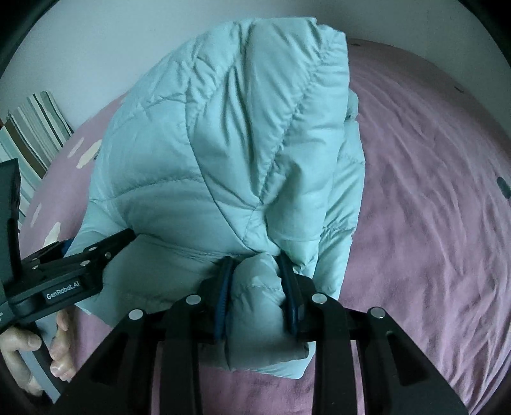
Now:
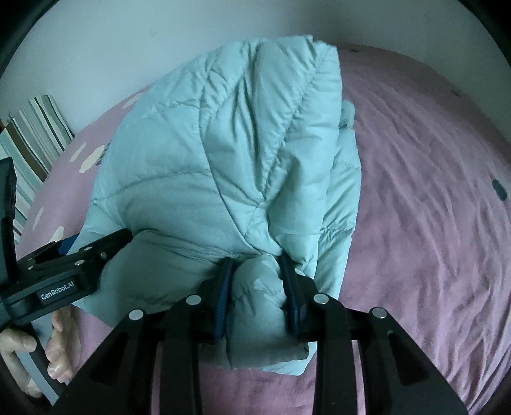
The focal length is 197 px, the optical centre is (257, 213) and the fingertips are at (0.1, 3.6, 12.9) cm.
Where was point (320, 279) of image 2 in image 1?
[319, 278]
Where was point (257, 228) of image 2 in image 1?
[255, 231]
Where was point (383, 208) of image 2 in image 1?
[387, 203]
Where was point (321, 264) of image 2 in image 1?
[320, 263]
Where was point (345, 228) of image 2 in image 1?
[345, 228]
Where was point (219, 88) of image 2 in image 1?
[206, 79]
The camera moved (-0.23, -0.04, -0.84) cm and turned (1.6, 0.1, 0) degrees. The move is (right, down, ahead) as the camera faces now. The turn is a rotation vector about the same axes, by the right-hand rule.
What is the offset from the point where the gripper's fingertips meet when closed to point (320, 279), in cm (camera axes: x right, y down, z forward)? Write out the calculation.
In image 1: (319, 278)
Lens distortion: small
With the camera's turn undone = (319, 278) rotated by (-1.6, -0.1, 0) degrees = (319, 284)
Parallax in y = 284 - 279 = 5 px, too small to triangulate
Depth by eye: about 11.5 cm
Right of the camera: about 4.0 cm
Down from the camera: about 4.1 cm
From the fingertips = (right, down, depth) - fingertips = (4.0, 4.1, 11.5) - (0.1, 3.6, 12.9) = (3.9, 0.5, -1.4) cm
Between the fingers? maybe
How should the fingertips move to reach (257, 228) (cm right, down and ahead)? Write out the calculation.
In image 1: (255, 231)
Lens distortion: small
With the camera's turn undone = (255, 231) rotated by (-1.6, -0.1, 0) degrees = (255, 237)
Parallax in y = 237 - 228 = 9 px, too small to triangulate
Depth by eye: about 11.5 cm
Right of the camera = (x - centre x) * depth / focal length = (257 - 257) * 11.5 / 197 = 0.0 cm
Down from the camera = (y - centre y) * depth / focal length = (228 - 213) * 11.5 / 197 = 0.9 cm
From the fingertips = (right, down, depth) - fingertips = (0.0, 0.9, 11.5) - (0.1, 3.6, 12.9) = (-0.1, -2.7, -1.4) cm
Between the fingers? no
